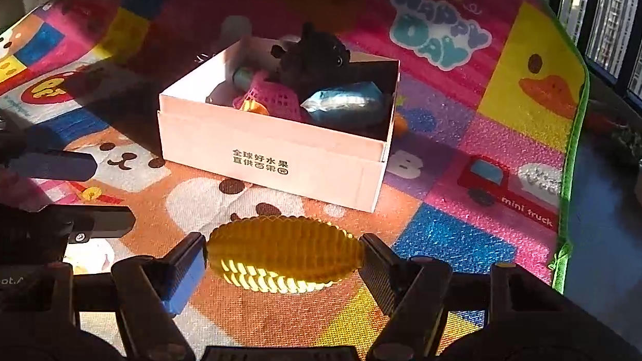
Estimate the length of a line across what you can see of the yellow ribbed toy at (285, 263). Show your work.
Physical size ≈ 2.6 cm
Edges: (285, 216), (285, 293)
Size in the image = 293 - 216 = 77 px
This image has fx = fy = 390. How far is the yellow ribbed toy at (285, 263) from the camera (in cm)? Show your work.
Depth = focal length * physical size / size in the image = 390 * 2.6 / 77 = 13.2 cm
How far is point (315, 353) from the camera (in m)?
0.058
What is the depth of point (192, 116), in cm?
31.5
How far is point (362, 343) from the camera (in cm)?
20.7
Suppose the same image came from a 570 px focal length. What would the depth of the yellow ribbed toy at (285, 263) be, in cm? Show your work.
Depth = focal length * physical size / size in the image = 570 * 2.6 / 77 = 19.2 cm
